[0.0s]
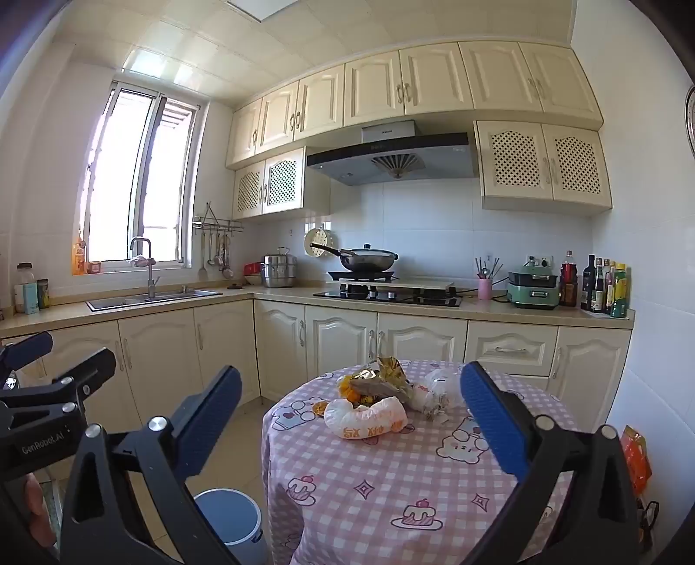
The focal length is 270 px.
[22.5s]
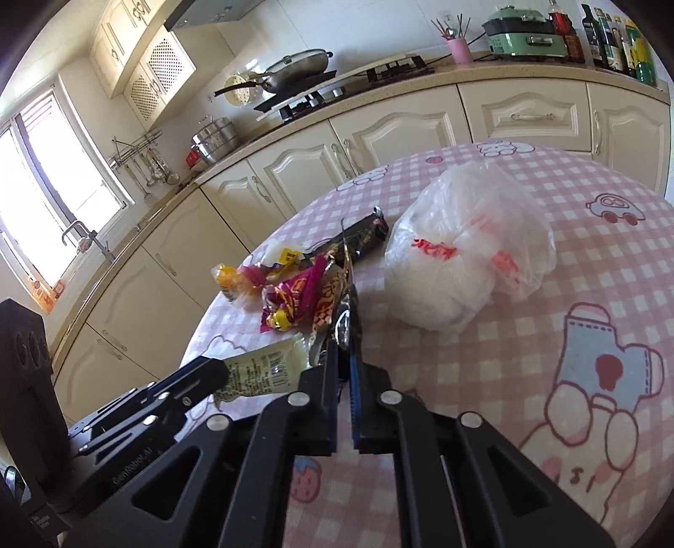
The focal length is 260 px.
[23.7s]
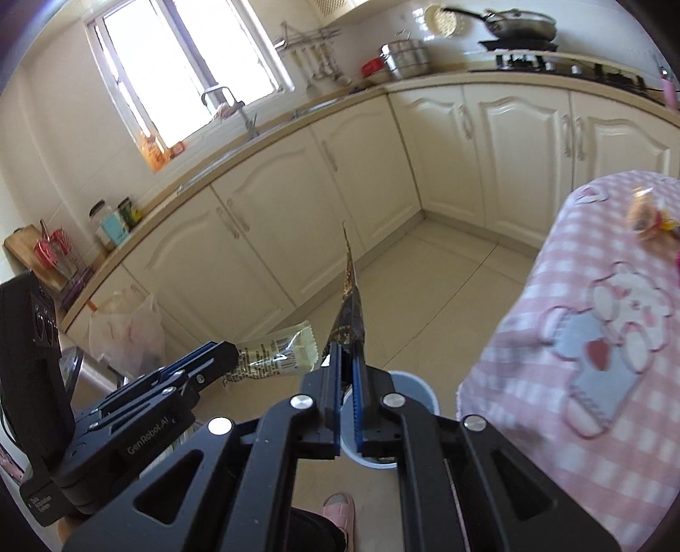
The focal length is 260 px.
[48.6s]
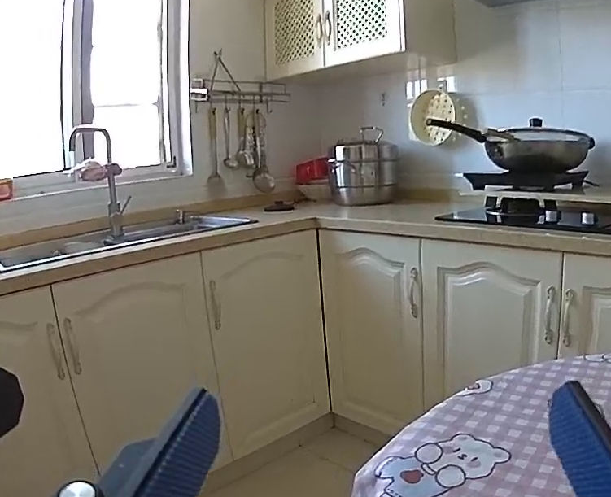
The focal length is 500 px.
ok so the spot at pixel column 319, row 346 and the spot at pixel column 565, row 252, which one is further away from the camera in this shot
The spot at pixel column 319, row 346
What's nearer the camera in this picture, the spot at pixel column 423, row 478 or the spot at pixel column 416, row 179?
The spot at pixel column 423, row 478
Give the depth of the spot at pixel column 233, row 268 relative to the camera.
Roughly 1.4 meters
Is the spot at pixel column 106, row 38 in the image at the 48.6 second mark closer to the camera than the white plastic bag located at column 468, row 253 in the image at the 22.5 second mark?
No
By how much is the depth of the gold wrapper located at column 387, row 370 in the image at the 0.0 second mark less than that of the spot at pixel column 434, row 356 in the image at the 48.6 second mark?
0.9 meters
